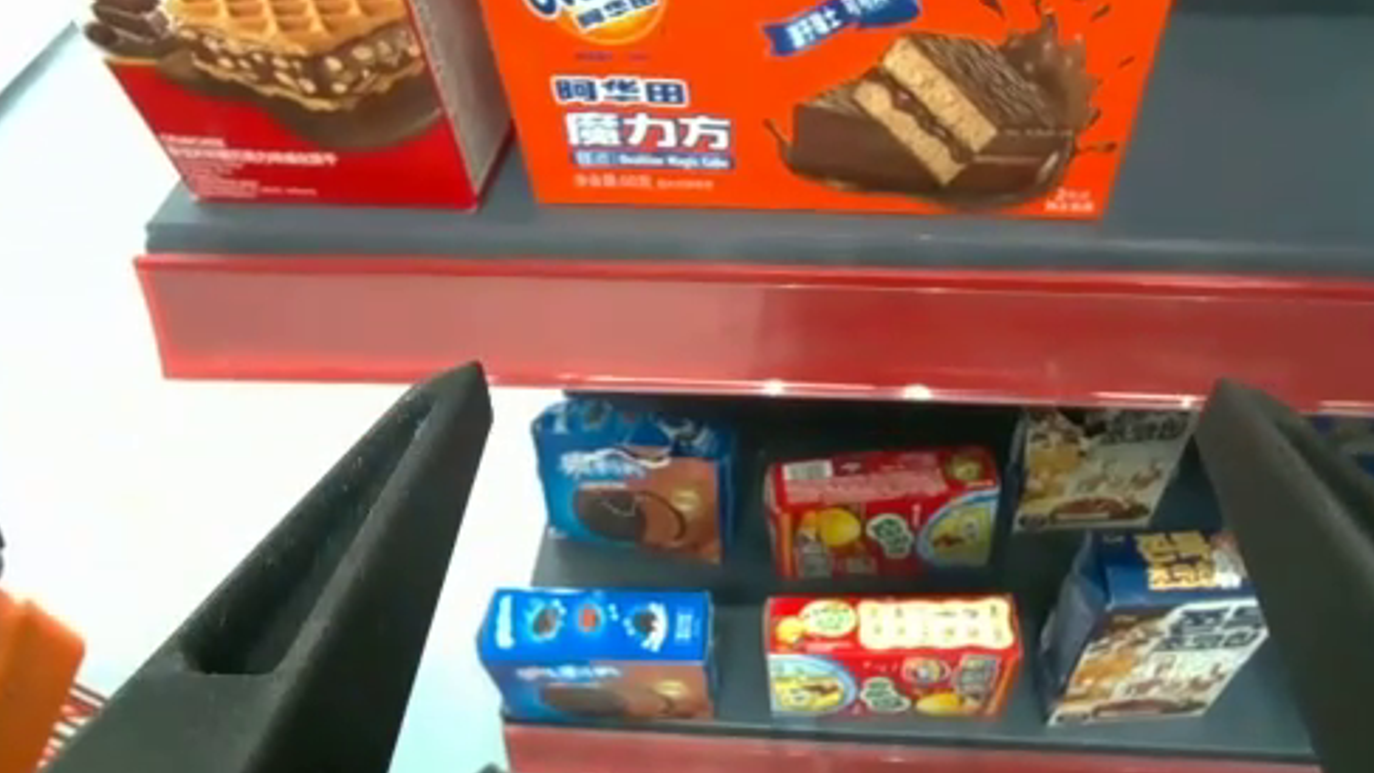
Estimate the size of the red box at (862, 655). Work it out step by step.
Real size ≈ 15.7 cm
Edges: (768, 655), (1019, 655)
Size in the image = 1019 - 768 = 251 px
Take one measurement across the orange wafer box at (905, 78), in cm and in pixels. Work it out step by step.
Real size ≈ 18.8 cm
Edges: (503, 78), (1144, 78)
Size in the image = 1144 - 503 = 641 px
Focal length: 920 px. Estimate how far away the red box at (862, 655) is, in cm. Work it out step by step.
Distance = focal length · real size / size in the image = 920 · 15.7 / 251 = 57.5 cm
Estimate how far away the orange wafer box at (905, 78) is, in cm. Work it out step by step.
Distance = focal length · real size / size in the image = 920 · 18.8 / 641 = 27.0 cm
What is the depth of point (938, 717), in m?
0.619
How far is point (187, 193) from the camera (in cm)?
32.3
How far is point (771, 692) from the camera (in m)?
0.609
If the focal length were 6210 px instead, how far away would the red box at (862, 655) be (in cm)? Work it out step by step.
Distance = focal length · real size / size in the image = 6210 · 15.7 / 251 = 388.4 cm
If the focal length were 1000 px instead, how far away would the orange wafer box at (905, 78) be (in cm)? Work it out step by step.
Distance = focal length · real size / size in the image = 1000 · 18.8 / 641 = 29.3 cm
